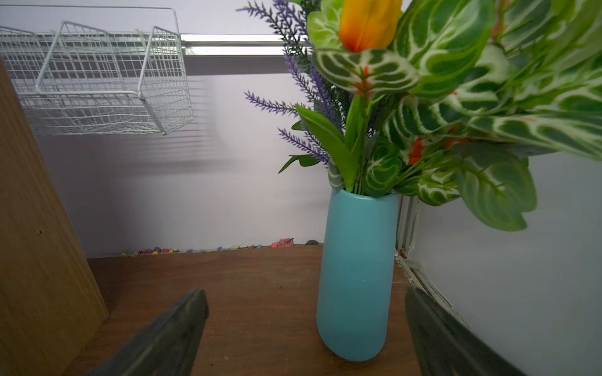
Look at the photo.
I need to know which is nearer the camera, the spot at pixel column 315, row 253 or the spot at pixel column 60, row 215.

The spot at pixel column 60, row 215

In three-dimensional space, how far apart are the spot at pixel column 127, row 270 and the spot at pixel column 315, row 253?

15.1 inches

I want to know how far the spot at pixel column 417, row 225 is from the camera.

19.7 inches

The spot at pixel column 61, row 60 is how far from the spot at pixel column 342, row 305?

22.6 inches

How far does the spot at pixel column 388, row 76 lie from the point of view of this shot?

4.5 inches

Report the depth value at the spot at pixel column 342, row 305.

10.6 inches

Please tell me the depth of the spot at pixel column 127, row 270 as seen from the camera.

16.6 inches

